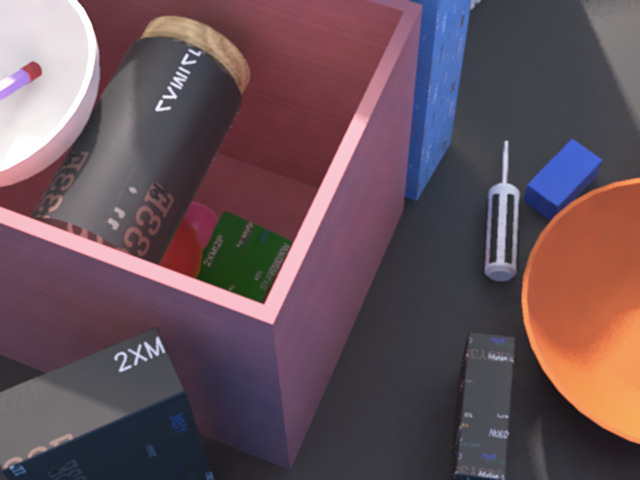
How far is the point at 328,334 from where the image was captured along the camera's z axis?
708 mm

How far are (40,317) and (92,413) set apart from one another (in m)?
0.130

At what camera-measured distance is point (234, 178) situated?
0.841m

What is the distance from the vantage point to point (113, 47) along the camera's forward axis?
2.572 feet

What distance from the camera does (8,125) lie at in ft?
2.295

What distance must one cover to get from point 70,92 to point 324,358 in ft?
0.715

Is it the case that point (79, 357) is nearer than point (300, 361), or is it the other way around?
point (300, 361)

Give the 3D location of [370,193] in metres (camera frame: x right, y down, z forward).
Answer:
(0.029, -0.026, 0.681)

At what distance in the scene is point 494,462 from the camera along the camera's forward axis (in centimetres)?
67.4

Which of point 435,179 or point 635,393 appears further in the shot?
point 435,179

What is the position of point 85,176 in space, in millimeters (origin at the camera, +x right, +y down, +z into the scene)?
(-124, -34, 635)

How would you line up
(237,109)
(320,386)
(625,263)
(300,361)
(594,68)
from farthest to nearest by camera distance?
(594,68) > (625,263) > (320,386) > (237,109) > (300,361)

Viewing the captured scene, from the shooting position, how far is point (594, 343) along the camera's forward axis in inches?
30.56

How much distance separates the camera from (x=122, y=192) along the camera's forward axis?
0.632m

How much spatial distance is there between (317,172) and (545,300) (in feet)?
0.578

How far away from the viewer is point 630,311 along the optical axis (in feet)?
2.582

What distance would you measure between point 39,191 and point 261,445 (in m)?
0.253

